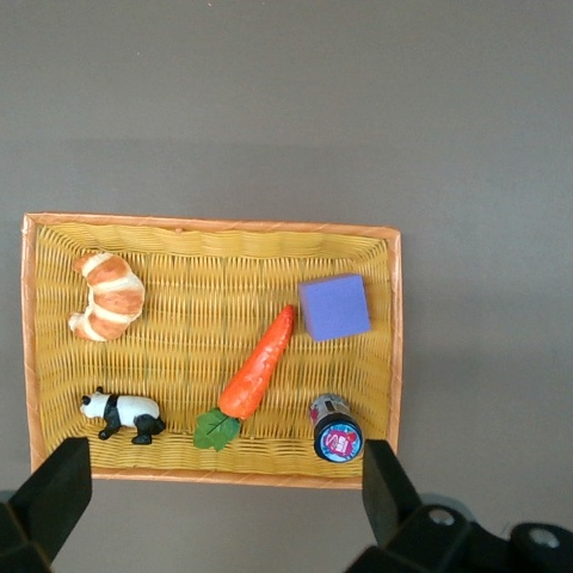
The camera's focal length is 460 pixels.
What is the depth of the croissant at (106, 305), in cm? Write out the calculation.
Actual size ≈ 9.4 cm
Opposite edges: (103, 340), (111, 254)
Apparent size = sqrt((111 - 103)^2 + (340 - 254)^2) = 86 px
Distance from the camera = focal length * actual size / apparent size = 460 * 9.4 / 86 = 50.3 cm
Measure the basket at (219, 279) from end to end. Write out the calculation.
Actual size ≈ 39.4 cm
Opposite edges: (24, 343), (401, 359)
Apparent size = sqrt((401 - 24)^2 + (359 - 343)^2) = 377 px
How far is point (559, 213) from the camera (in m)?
0.543
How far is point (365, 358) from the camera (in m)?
0.528
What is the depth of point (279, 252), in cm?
52.3
